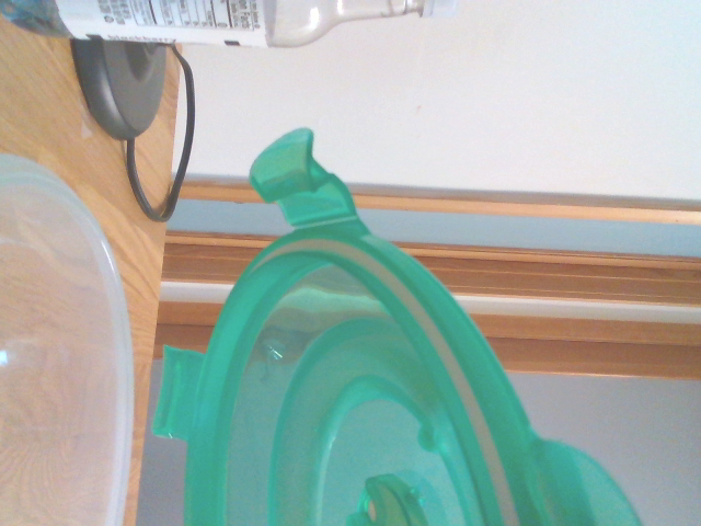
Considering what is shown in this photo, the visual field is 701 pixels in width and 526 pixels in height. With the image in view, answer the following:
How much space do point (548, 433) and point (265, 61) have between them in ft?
5.154

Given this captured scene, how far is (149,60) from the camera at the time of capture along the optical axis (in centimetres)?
45.2

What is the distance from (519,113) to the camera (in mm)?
741

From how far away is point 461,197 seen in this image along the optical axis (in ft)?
3.087

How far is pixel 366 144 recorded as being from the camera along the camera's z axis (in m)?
0.796

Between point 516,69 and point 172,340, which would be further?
point 172,340

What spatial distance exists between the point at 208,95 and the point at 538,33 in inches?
13.22

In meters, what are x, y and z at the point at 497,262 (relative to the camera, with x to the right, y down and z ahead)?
(0.385, 0.015, 1.757)

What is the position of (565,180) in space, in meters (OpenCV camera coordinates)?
(0.284, -0.102, 0.890)

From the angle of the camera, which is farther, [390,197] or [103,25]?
[390,197]

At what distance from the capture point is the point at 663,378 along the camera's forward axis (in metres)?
1.921

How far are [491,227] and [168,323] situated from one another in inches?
36.88

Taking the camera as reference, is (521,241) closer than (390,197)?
No

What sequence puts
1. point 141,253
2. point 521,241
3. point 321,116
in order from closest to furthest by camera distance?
1. point 141,253
2. point 321,116
3. point 521,241

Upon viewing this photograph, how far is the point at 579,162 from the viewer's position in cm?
84.6

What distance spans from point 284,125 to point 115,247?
1.125 feet

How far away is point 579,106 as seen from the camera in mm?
732

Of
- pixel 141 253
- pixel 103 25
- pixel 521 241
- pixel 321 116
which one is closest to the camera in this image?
pixel 103 25

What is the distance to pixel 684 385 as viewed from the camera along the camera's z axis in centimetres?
191.3

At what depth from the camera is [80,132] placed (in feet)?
1.287

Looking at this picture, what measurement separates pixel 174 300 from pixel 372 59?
1.353 metres

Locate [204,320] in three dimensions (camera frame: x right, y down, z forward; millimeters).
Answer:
(-415, 179, 1866)

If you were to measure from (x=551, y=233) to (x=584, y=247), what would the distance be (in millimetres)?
145
